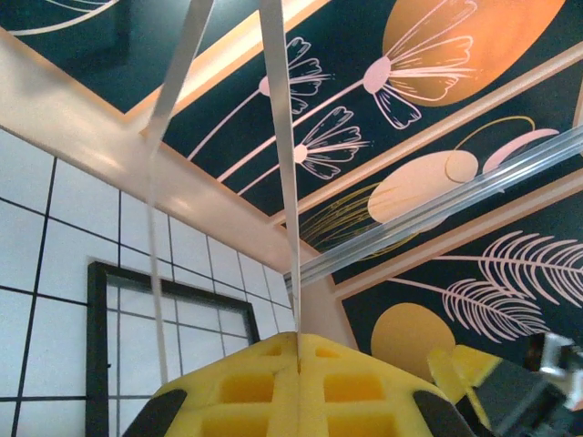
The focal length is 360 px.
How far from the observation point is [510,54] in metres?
0.539

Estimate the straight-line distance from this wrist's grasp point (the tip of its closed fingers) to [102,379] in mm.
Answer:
371

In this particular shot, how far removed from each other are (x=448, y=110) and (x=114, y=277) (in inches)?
22.76

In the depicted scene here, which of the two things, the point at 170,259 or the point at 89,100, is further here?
the point at 170,259

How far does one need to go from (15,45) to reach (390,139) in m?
0.529

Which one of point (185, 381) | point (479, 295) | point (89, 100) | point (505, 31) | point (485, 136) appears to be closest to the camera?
point (185, 381)

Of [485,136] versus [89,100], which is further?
[485,136]

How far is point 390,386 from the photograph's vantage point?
65 mm

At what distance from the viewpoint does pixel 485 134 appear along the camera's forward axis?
0.689 meters

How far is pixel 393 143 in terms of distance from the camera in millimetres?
641

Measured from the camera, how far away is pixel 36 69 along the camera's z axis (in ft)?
1.258

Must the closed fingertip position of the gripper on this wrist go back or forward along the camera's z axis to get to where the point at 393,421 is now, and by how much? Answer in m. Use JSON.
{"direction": "back", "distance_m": 0.036}

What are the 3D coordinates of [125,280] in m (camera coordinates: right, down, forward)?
(-0.218, 0.080, 0.474)

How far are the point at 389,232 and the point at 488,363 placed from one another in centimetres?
59.0

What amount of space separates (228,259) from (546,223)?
2.170 ft

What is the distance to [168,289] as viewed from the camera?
537 mm

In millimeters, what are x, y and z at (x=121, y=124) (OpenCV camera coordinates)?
(-218, -125, 465)

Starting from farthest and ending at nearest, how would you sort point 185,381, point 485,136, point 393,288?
point 393,288, point 485,136, point 185,381

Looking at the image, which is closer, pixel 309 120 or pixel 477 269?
pixel 309 120

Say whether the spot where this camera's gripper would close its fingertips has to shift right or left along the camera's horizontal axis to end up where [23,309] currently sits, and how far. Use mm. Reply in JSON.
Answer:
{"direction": "left", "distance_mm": 263}

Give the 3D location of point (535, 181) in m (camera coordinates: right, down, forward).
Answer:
(0.536, -0.085, 0.779)

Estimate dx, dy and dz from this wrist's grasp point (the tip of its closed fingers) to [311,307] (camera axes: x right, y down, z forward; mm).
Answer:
(56, 190, 838)

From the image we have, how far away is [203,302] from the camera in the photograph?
1.964 feet

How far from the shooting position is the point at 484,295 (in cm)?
75.3

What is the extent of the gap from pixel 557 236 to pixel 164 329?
2.495ft

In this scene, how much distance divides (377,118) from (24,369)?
0.551 m

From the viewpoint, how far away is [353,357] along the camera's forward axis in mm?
77
